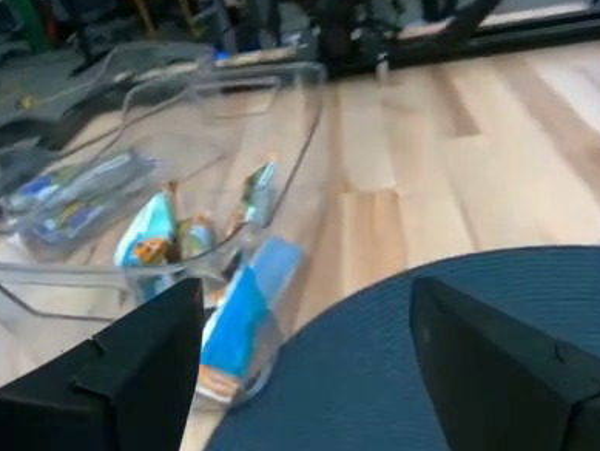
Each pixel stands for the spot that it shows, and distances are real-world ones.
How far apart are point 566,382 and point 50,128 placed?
661mm

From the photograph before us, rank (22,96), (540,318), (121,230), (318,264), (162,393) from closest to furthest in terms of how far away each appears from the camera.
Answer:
(162,393), (540,318), (318,264), (121,230), (22,96)

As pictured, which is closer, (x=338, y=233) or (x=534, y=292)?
(x=534, y=292)

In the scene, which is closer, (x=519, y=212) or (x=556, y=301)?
(x=556, y=301)

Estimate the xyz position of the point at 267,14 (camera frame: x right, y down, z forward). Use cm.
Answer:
(-3.2, -20.4, 47.7)

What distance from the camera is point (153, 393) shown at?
0.237ft

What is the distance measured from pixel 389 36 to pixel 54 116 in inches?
17.81

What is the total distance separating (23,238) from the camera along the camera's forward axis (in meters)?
0.428

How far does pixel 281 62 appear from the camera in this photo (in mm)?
714

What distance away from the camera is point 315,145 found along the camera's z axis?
51.1 centimetres

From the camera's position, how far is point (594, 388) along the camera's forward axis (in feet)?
0.209

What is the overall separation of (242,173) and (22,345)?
243 mm

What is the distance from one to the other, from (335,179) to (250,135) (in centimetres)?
15.1

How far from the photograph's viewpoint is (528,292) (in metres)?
0.317

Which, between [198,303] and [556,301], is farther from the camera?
[556,301]

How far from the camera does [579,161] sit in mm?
415

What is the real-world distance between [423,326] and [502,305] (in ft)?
0.766

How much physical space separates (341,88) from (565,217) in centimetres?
34.2

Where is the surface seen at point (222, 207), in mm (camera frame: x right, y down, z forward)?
(-69, -16, 439)

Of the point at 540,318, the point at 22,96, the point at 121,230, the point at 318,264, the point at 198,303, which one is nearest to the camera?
the point at 198,303

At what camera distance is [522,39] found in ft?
2.055

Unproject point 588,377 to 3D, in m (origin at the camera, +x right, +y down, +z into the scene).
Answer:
(0.037, 0.019, 0.066)

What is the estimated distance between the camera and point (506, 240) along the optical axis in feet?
1.162
